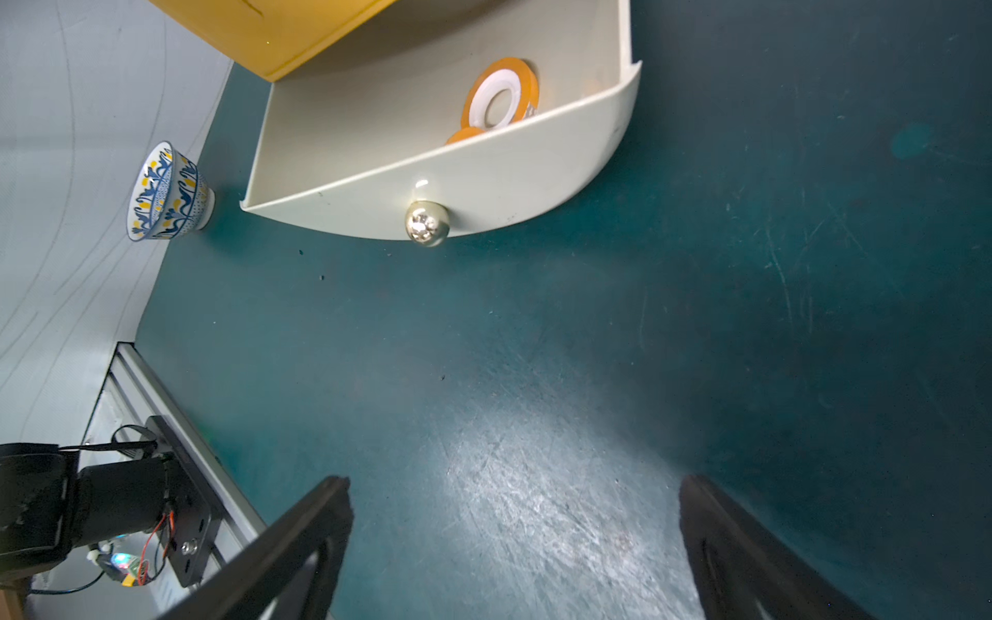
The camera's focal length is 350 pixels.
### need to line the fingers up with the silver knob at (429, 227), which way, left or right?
Left

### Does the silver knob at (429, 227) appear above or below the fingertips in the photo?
Above

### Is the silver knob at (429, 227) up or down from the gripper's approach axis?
Up

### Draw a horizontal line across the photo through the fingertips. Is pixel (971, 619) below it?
Yes

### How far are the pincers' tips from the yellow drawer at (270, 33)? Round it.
Approximately 24cm

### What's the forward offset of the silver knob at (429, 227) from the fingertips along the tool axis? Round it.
Approximately 11cm

